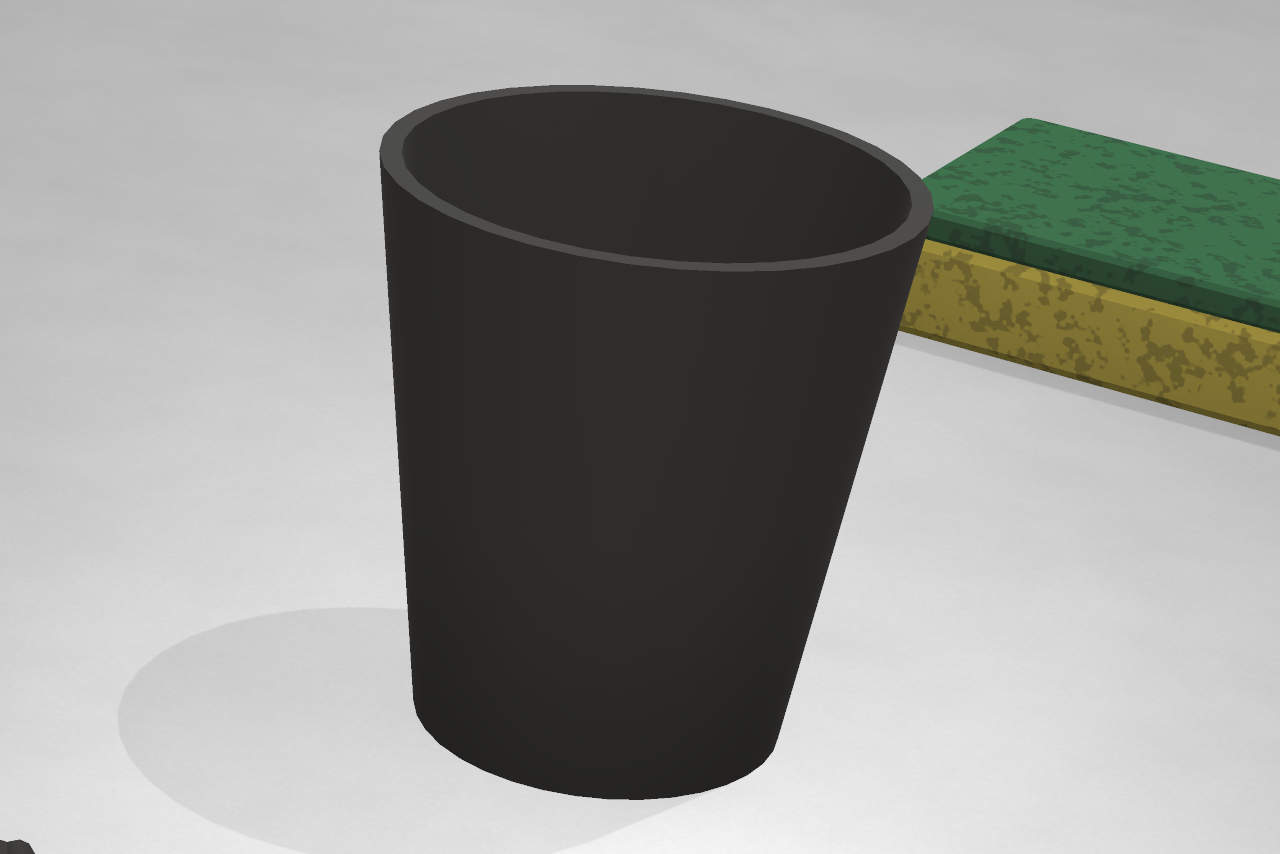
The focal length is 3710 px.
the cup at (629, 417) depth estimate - 48.3 cm
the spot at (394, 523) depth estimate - 59.2 cm
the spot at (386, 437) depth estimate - 62.4 cm
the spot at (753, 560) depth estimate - 50.0 cm
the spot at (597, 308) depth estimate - 47.6 cm
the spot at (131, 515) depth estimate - 58.4 cm
